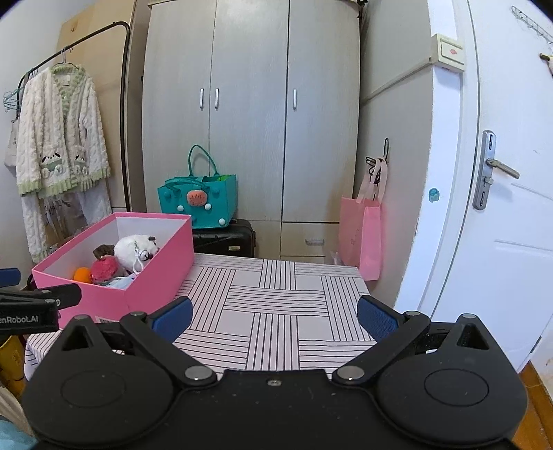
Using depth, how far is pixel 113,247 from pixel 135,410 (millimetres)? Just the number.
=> 482
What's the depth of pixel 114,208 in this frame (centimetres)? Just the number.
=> 133.2
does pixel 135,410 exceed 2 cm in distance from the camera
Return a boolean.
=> true
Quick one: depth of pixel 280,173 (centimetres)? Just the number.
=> 118.9
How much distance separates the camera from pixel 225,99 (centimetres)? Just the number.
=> 103.8
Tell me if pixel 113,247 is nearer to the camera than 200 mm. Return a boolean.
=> false
